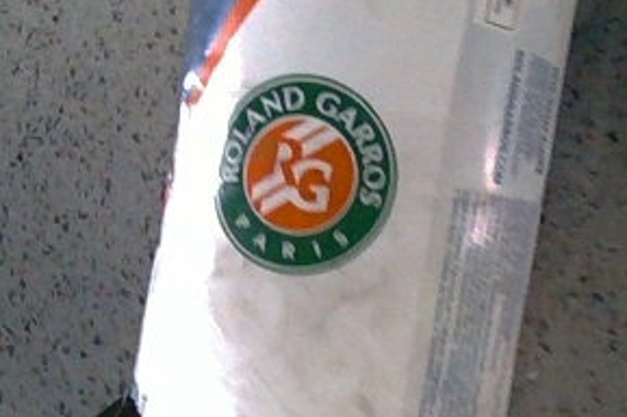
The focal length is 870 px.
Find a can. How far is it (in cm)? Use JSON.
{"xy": [354, 313], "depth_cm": 13.4}
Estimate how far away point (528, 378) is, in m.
0.195
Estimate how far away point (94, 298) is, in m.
0.235
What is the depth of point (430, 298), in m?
0.137
